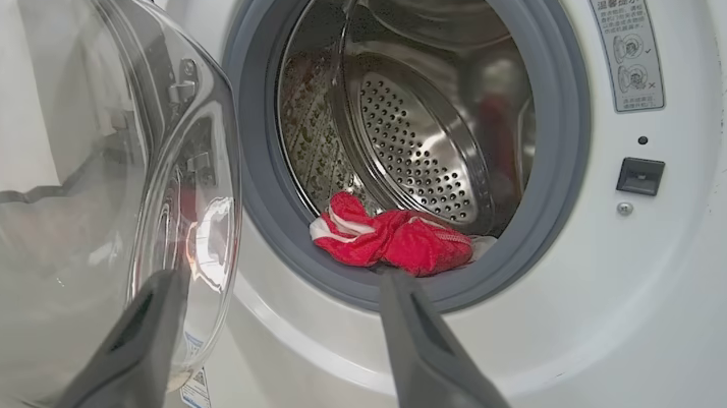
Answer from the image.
Question: What's the as-the-crow-flies distance from the point at [683, 204] to the point at [387, 171] (mm)? Digits only.
Answer: 539

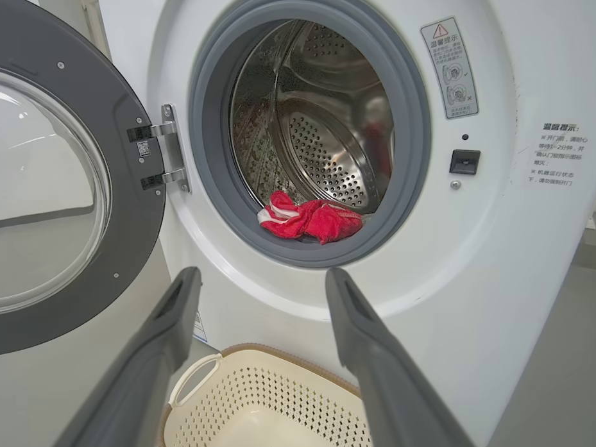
Question: What's the as-the-crow-flies distance from the point at [187, 411] to the point at [557, 43] (mm)? Digits only.
Answer: 568

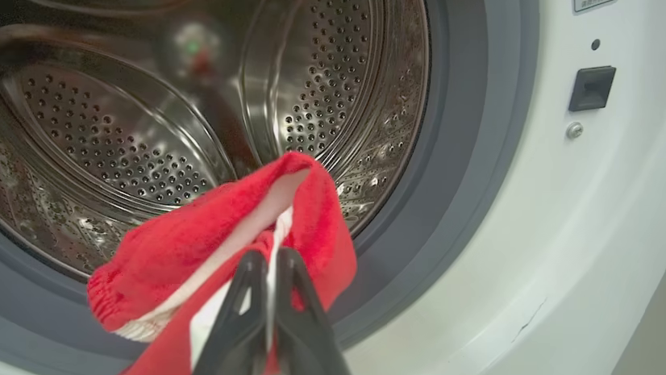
Question: What's the as-the-crow-flies distance from the point at [258, 15] to the point at [476, 230] (mm)? Digits only.
Answer: 364

